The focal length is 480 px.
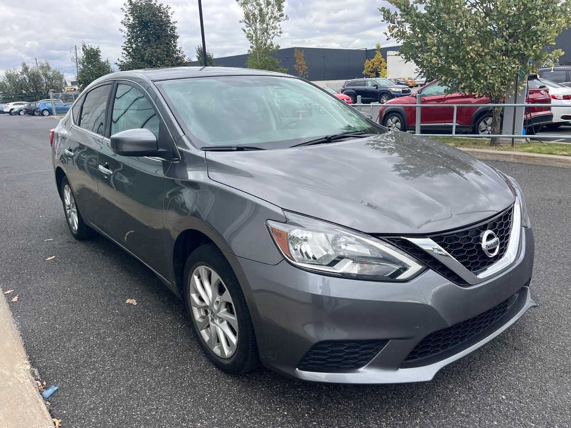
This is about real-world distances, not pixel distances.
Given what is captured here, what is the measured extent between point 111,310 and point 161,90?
5.27 ft

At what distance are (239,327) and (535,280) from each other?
2.40m

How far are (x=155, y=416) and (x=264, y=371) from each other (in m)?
0.61

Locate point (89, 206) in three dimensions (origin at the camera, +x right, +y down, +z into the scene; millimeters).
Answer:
(-1732, -67, 4223)

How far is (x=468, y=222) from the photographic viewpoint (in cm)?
222

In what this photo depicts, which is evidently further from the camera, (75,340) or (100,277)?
(100,277)

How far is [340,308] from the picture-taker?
2.00 meters

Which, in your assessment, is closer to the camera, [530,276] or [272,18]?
[530,276]

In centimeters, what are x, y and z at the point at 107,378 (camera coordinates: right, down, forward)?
(-98, 91, 264)

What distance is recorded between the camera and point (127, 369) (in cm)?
272

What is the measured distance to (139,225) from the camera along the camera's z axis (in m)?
3.24

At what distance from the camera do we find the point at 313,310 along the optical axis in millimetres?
2010

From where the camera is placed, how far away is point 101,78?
4.42 m

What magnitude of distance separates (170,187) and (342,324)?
4.48ft

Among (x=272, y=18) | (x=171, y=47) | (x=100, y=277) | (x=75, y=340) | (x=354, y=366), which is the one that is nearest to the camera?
(x=354, y=366)

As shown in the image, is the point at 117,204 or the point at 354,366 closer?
the point at 354,366

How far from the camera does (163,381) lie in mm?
2594

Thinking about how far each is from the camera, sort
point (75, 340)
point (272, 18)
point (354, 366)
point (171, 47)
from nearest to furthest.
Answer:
point (354, 366) < point (75, 340) < point (171, 47) < point (272, 18)

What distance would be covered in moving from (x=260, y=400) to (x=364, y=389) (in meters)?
0.54

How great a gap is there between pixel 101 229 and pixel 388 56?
58.5 metres

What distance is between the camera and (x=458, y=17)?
29.2ft

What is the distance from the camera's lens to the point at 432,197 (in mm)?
2350

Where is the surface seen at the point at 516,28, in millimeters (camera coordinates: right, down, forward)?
(4243, -3414, 8773)
